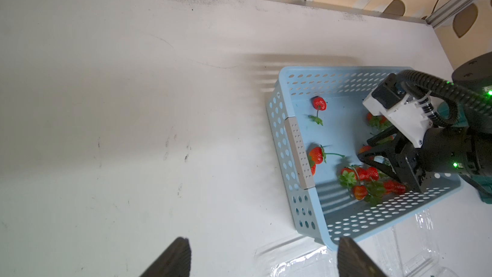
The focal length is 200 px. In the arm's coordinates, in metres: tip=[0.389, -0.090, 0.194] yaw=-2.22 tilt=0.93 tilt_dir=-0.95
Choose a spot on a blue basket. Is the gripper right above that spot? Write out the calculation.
Blue basket: at (330, 215)
Going straight down, the gripper lands at: (209, 232)
Offset right in the image ≈ 0.177 m
Offset up in the image ≈ 0.020 m
Image right, in the arm's axes = (cos(yaw), sin(yaw)) = (cos(-2.22), sin(-2.22)) = (-0.605, -0.797)
Image up, in the arm's axes = (-sin(yaw), cos(yaw)) = (0.797, -0.605)
Move = offset right × image right + offset up × image up = 0.177 × (-0.605, -0.797) + 0.020 × (0.797, -0.605) = (-0.091, -0.153) m
Goal = tip + move = (0.389, -0.090) + (-0.091, -0.153) = (0.298, -0.243) m
Distance to move = √((-0.091)² + (-0.153)²) = 0.178 m
Lined up (within 0.02 m)? 0.178 ≥ 0.02, so no
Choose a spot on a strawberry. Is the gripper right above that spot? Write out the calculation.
Strawberry: at (359, 190)
Going straight down, the gripper lands at: (209, 232)
Offset right in the image ≈ 0.229 m
Offset up in the image ≈ 0.056 m
Image right, in the arm's axes = (cos(yaw), sin(yaw)) = (cos(-2.22), sin(-2.22)) = (-0.605, -0.797)
Image up, in the arm's axes = (-sin(yaw), cos(yaw)) = (0.797, -0.605)
Move = offset right × image right + offset up × image up = 0.229 × (-0.605, -0.797) + 0.056 × (0.797, -0.605) = (-0.094, -0.216) m
Goal = tip + move = (0.389, -0.090) + (-0.094, -0.216) = (0.295, -0.306) m
Distance to move = √((-0.094)² + (-0.216)²) = 0.236 m
Lined up (within 0.02 m)? 0.236 ≥ 0.02, so no
